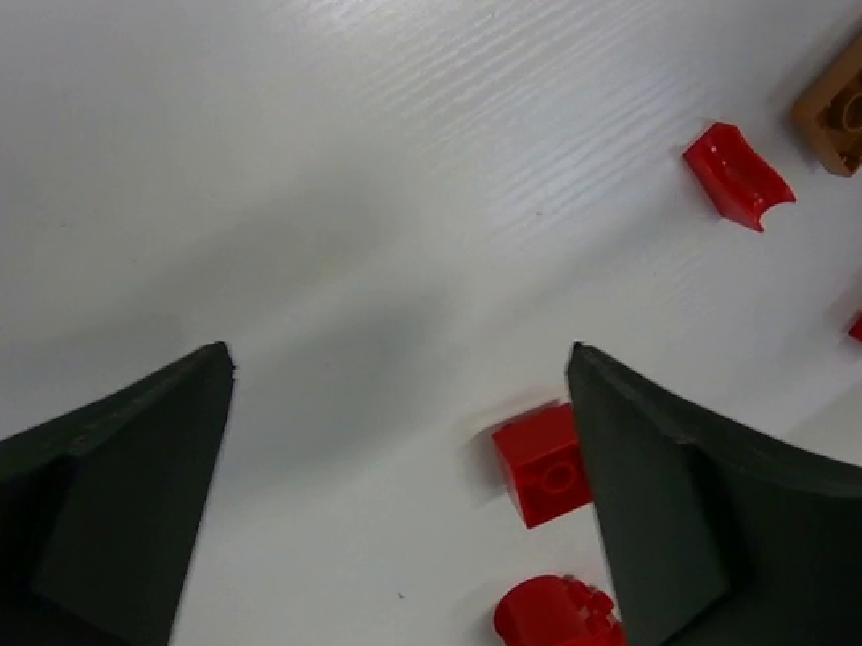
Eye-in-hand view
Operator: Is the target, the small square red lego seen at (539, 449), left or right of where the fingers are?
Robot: Right
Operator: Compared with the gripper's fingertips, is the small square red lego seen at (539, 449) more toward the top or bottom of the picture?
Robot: Bottom
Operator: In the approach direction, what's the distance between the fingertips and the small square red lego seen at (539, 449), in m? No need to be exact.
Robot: 0.01 metres
